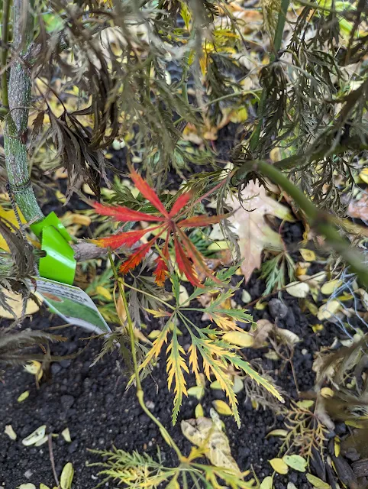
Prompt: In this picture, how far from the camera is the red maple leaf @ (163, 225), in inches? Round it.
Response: 15 inches from the camera.

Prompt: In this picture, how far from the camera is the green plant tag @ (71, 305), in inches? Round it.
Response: 21 inches from the camera.

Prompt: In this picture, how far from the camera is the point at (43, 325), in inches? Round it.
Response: 26 inches from the camera.

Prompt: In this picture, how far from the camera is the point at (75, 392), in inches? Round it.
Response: 24 inches from the camera.

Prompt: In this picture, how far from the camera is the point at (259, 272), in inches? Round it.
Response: 29 inches from the camera.

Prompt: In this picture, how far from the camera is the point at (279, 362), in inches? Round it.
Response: 26 inches from the camera.

